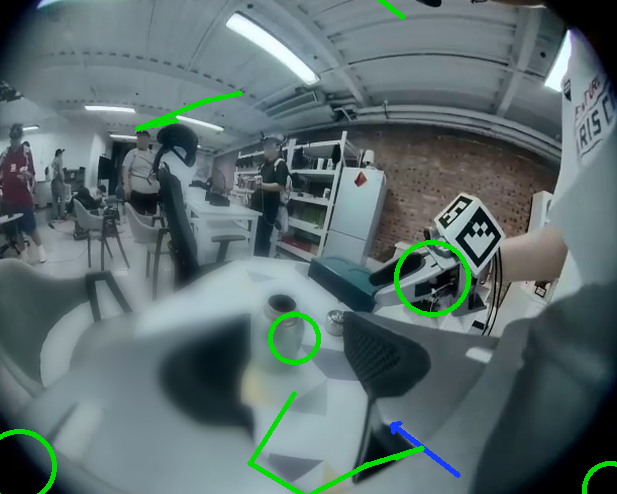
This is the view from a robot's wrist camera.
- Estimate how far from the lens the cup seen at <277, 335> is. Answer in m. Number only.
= 0.17
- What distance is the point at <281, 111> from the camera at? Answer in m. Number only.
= 2.20
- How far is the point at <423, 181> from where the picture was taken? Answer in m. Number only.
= 1.74
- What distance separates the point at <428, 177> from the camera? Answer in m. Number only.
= 1.69
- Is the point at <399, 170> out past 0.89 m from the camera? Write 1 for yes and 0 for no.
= 1
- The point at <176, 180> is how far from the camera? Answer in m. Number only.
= 0.55
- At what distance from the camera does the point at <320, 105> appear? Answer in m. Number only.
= 1.91
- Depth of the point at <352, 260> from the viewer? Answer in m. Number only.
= 1.90
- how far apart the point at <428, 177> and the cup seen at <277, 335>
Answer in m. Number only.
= 2.53
